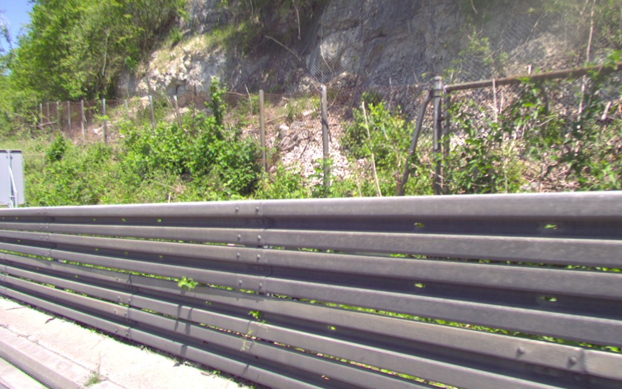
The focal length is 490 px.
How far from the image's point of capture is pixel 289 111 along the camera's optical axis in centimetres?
1497

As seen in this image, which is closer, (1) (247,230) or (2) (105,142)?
(1) (247,230)

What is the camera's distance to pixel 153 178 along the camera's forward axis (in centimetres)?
1119

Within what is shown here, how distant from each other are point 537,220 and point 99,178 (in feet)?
49.2

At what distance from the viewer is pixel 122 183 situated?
40.5ft

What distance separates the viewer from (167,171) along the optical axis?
1119 cm

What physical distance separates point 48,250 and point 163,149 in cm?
640

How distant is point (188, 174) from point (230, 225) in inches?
327

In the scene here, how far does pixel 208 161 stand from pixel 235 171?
1.44 m

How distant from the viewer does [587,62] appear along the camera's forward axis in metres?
3.45

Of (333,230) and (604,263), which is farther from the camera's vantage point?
(333,230)

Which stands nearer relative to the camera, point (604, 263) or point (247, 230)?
point (604, 263)

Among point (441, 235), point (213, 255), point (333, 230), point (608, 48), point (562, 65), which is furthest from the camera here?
point (213, 255)

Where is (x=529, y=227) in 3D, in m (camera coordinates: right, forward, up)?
(0.98, 2.18, -0.14)

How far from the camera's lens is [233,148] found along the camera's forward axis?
403 inches

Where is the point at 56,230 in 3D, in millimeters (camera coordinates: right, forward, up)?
(-3027, 5894, -416)

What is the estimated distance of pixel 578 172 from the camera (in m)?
3.51

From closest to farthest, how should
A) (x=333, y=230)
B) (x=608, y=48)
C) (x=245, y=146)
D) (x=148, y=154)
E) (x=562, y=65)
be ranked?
(x=333, y=230)
(x=608, y=48)
(x=562, y=65)
(x=245, y=146)
(x=148, y=154)

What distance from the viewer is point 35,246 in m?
6.44

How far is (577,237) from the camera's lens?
201 cm

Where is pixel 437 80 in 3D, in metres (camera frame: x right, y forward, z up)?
(1.24, 4.77, 1.08)

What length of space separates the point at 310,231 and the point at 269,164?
19.4ft

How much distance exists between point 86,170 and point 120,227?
1155 cm
